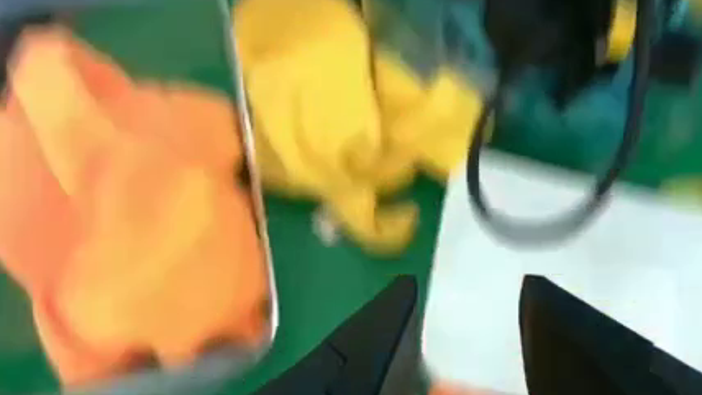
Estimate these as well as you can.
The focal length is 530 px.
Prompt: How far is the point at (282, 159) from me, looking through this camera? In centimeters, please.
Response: about 35.9 centimeters

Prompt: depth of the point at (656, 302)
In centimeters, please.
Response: about 35.7 centimeters

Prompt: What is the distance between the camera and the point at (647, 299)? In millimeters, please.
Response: about 359 millimeters

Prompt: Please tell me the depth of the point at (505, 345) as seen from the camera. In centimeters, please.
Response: about 34.5 centimeters

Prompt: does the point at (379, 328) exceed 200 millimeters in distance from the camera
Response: no

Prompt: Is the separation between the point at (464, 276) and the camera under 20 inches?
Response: yes

